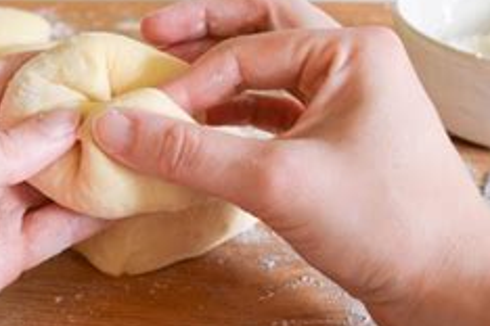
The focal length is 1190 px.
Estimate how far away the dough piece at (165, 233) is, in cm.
51.7
